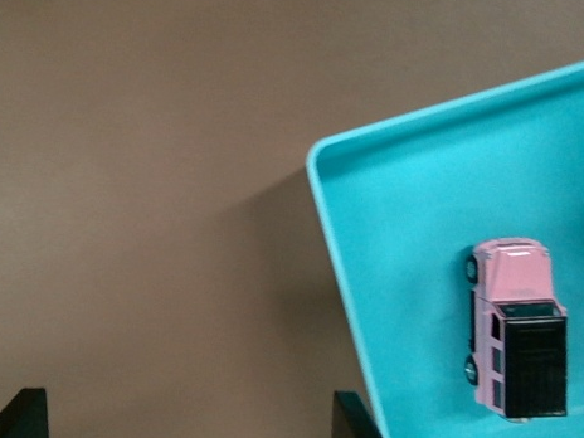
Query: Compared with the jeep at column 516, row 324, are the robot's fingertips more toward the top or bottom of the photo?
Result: bottom
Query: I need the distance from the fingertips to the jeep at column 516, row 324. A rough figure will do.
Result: roughly 27 cm
